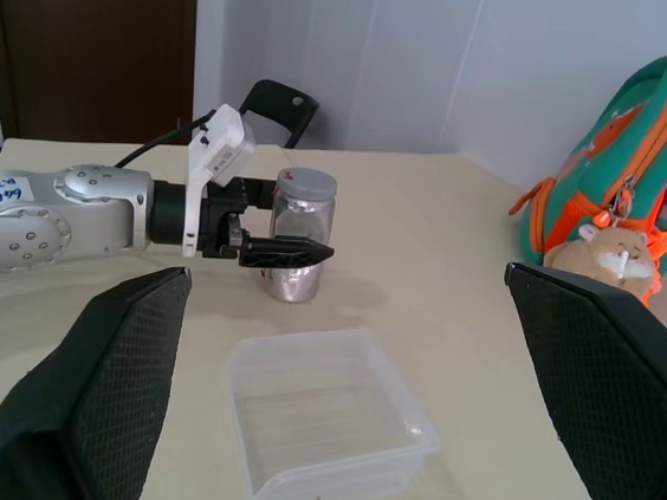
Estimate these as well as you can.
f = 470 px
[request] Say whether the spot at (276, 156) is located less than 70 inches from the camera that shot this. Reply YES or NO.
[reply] YES.
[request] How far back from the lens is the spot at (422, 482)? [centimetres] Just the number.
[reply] 28.0
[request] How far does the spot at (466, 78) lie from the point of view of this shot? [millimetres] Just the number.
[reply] 908
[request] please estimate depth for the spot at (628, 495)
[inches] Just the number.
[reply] 2.6
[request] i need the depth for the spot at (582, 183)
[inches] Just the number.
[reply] 19.3
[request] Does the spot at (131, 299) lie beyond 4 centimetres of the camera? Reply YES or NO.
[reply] YES.
